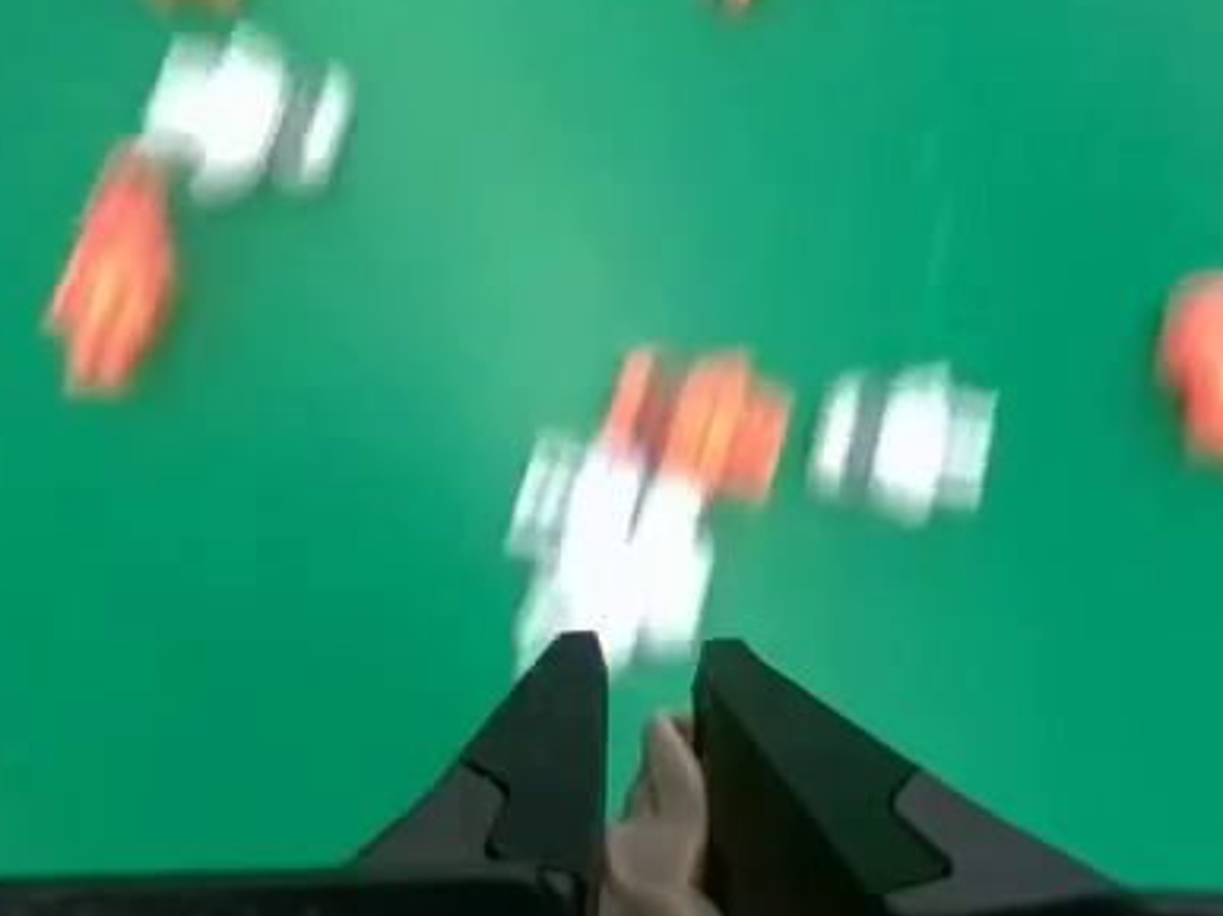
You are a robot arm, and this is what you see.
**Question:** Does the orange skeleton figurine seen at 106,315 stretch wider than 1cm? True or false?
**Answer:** true

